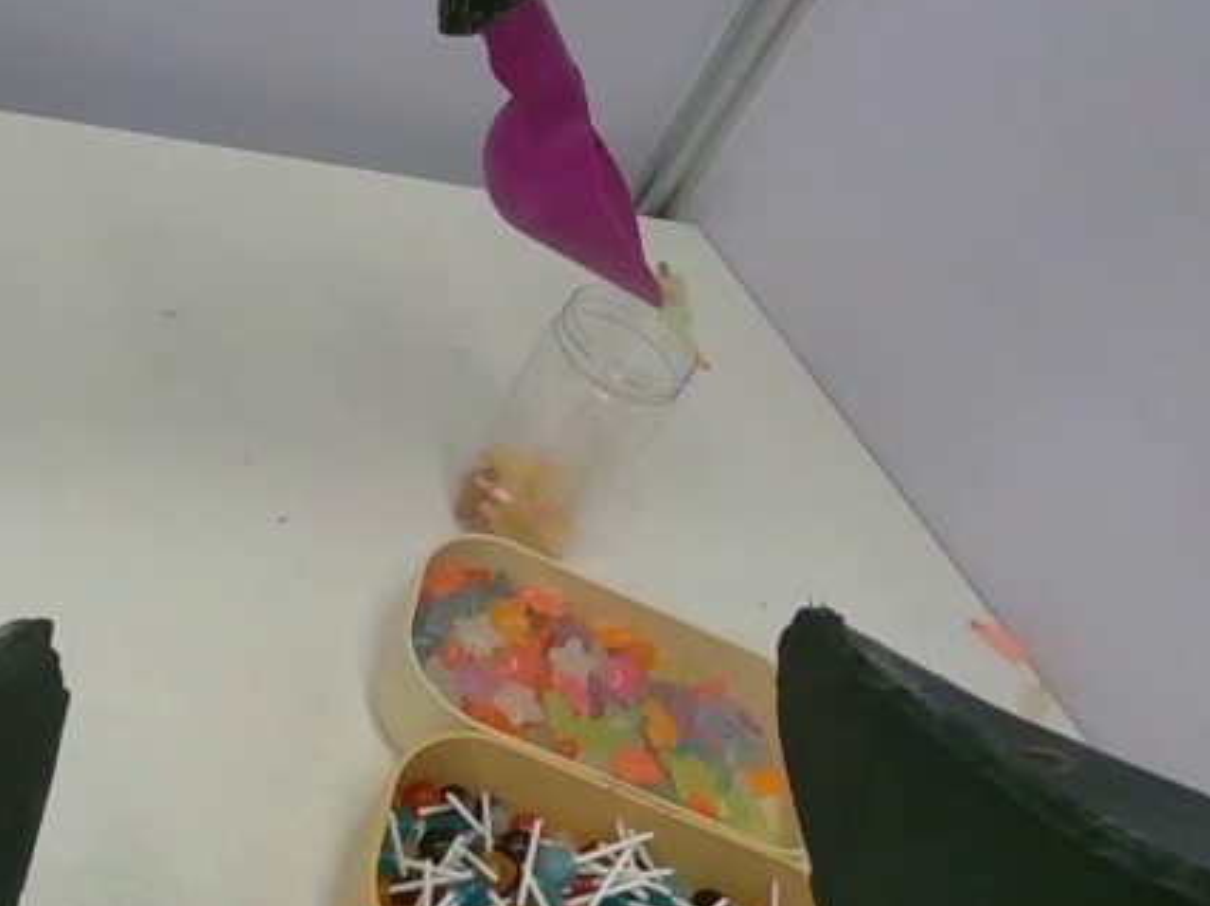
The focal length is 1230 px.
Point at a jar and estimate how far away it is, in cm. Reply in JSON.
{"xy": [597, 387], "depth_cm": 50.5}
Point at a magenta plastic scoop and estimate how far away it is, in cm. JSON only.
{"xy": [555, 183], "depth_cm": 42.7}
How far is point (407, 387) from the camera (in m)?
0.633
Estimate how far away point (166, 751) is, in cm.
42.7
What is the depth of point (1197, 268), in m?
0.618
